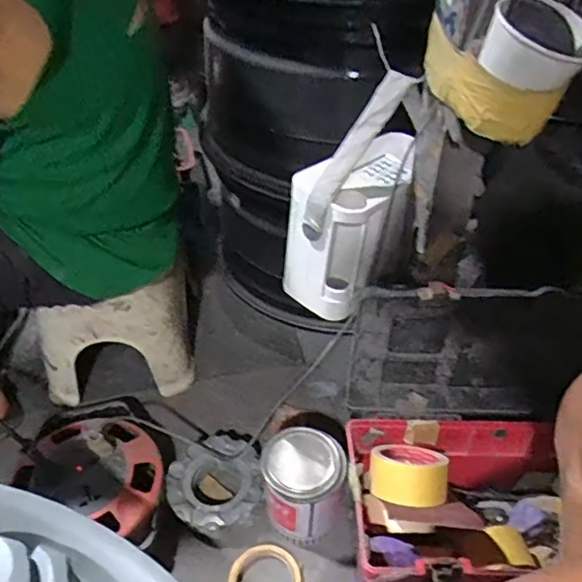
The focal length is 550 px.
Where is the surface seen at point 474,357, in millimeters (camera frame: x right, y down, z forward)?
(226, 82, 681)

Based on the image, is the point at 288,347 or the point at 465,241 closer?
the point at 465,241

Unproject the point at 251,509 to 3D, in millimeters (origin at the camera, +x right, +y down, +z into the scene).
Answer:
(-53, 294, 742)

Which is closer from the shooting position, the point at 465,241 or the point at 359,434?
the point at 465,241

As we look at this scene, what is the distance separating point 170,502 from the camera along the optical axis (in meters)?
0.740

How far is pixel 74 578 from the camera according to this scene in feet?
1.797

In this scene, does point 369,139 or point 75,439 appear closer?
point 369,139

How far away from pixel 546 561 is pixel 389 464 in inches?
10.92

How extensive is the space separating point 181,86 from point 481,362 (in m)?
1.050

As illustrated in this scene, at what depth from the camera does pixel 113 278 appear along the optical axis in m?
0.716

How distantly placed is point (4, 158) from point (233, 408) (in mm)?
504

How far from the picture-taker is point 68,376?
86.4cm

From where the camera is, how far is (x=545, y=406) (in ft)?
2.378

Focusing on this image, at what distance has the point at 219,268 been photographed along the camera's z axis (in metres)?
1.121

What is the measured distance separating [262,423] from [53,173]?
1.587 ft

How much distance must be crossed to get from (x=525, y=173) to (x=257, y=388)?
2.332ft

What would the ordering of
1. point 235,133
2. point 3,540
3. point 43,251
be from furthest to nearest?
point 235,133 → point 43,251 → point 3,540

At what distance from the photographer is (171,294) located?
844 millimetres

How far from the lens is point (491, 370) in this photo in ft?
2.276

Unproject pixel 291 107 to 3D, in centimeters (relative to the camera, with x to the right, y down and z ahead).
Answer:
(0.1, -24.6, 74.5)

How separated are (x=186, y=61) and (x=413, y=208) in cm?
99.7

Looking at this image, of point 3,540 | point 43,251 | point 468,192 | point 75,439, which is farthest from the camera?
point 75,439

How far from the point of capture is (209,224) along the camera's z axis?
115.5 cm
